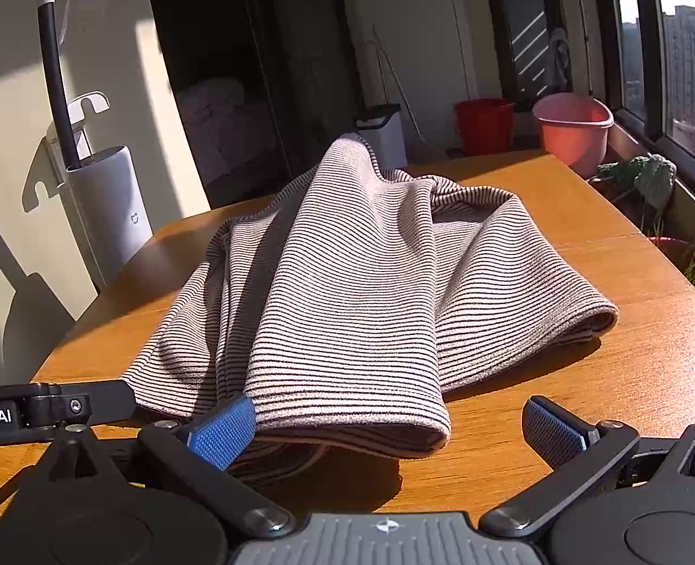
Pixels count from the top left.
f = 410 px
<question>At what distance from the camera does the point at column 420, row 68 appear?</question>
<answer>207.4 centimetres.</answer>
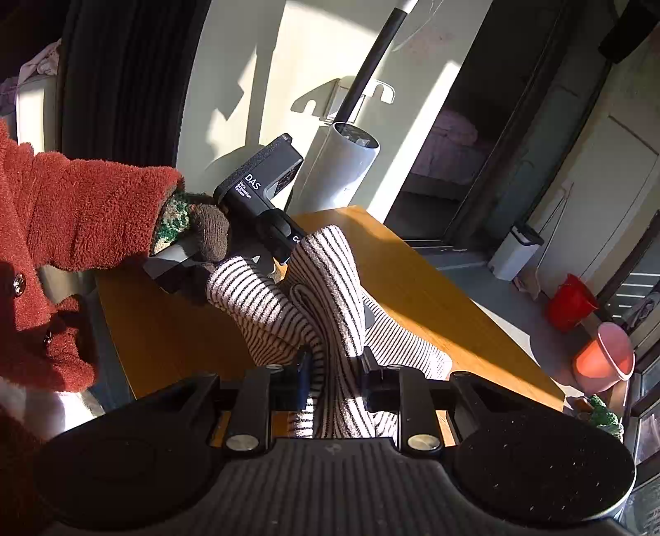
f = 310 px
<question>At what distance from the camera does the point at column 397, row 186 appear?</question>
<answer>102.7 centimetres.</answer>
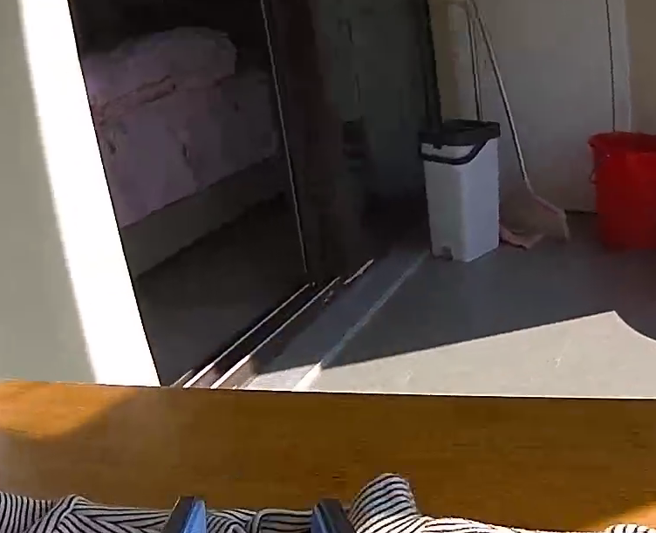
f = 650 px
<question>At what distance from the camera does the point at column 591, row 271 appear?</question>
<answer>169.9 centimetres.</answer>
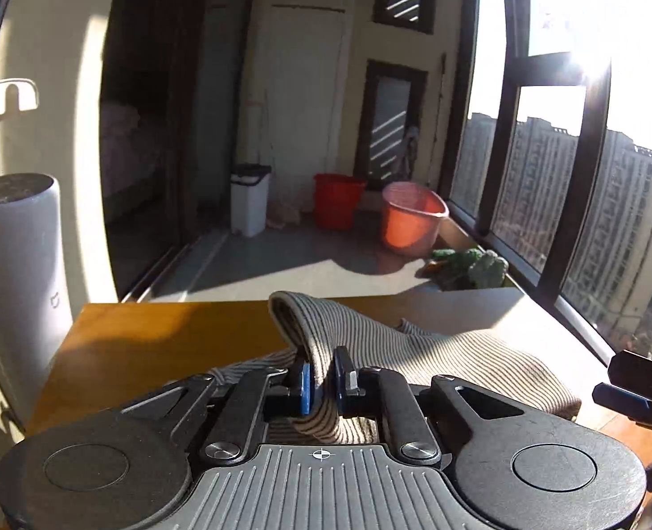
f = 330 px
<question>At what distance from the camera does the point at column 180, row 127 appear?</question>
<answer>124.2 centimetres.</answer>
